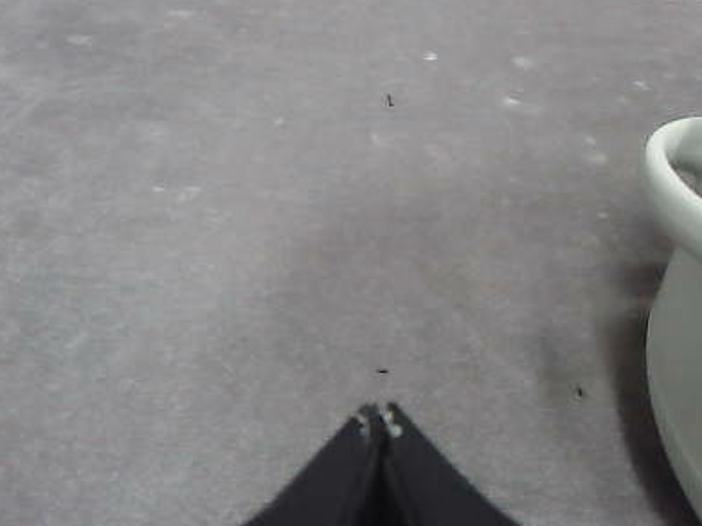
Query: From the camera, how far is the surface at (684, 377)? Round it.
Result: about 0.23 m
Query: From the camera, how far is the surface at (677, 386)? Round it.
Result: about 0.24 m
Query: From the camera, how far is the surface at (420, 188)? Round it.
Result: about 0.42 m
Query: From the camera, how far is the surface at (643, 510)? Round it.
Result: about 0.26 m
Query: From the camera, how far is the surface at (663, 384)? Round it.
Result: about 0.25 m
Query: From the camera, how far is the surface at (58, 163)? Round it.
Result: about 0.42 m
